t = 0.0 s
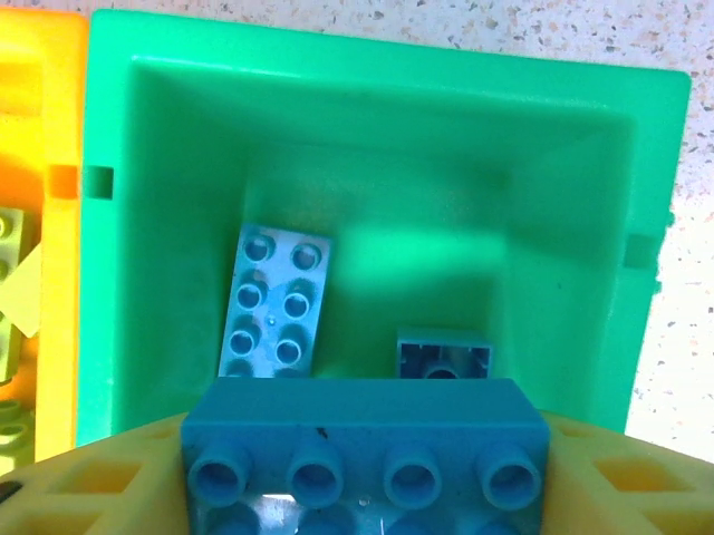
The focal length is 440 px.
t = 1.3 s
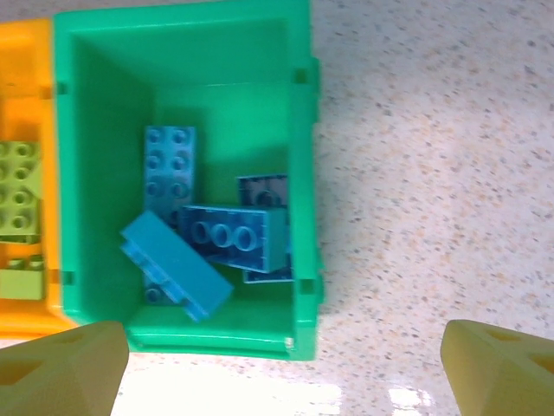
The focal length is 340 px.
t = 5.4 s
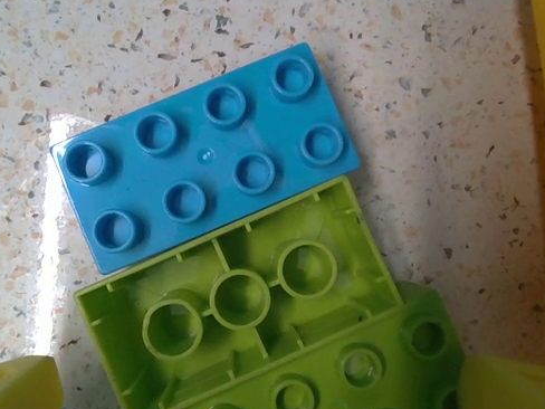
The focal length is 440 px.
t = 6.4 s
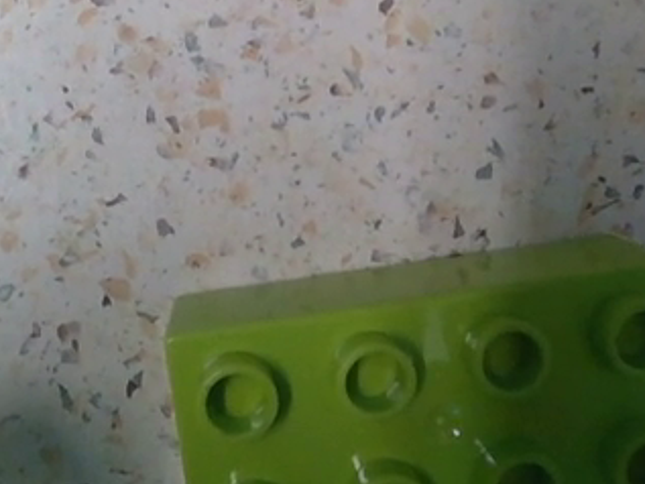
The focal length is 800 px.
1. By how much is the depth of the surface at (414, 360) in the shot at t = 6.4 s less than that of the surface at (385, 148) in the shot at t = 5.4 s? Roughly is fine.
2 centimeters
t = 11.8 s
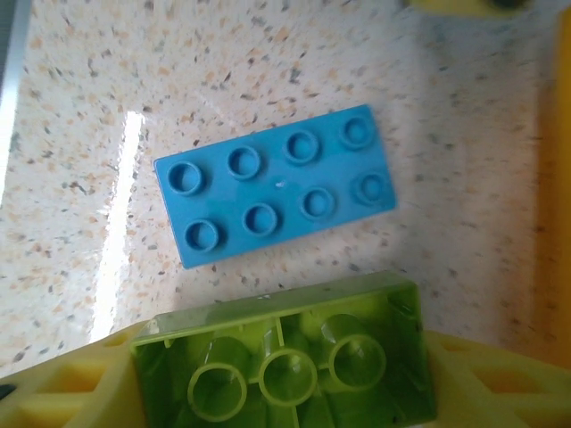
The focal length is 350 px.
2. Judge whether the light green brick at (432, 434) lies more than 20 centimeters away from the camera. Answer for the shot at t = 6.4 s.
No
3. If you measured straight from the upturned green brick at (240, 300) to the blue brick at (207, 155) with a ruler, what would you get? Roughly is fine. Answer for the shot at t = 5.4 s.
3 centimeters
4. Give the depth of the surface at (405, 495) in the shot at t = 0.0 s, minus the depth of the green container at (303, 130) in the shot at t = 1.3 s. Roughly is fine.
-7 centimeters
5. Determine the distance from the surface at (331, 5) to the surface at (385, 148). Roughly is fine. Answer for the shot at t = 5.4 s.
4 centimeters
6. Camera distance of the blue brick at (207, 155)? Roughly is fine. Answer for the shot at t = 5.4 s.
10 centimeters
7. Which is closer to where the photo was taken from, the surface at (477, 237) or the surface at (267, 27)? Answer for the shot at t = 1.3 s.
The surface at (267, 27)
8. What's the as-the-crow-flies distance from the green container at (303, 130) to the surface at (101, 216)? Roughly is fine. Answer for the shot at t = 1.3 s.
11 centimeters
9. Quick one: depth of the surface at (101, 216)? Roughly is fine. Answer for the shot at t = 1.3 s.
17 centimeters
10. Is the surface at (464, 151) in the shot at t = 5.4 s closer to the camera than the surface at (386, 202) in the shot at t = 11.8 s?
No
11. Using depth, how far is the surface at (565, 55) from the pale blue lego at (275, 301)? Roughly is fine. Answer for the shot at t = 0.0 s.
14 centimeters
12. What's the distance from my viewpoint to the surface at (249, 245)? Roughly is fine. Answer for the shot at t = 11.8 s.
10 centimeters
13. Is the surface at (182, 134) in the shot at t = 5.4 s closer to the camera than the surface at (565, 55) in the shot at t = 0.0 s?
Yes
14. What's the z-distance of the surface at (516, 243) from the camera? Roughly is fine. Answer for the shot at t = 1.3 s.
20 centimeters
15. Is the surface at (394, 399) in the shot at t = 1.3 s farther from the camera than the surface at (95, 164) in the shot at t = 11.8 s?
Yes
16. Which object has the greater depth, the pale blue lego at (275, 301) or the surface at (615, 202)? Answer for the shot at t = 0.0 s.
The pale blue lego at (275, 301)
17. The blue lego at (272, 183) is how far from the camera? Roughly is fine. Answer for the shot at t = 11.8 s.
10 centimeters
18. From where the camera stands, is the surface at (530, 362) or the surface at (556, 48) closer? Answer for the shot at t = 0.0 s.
The surface at (530, 362)
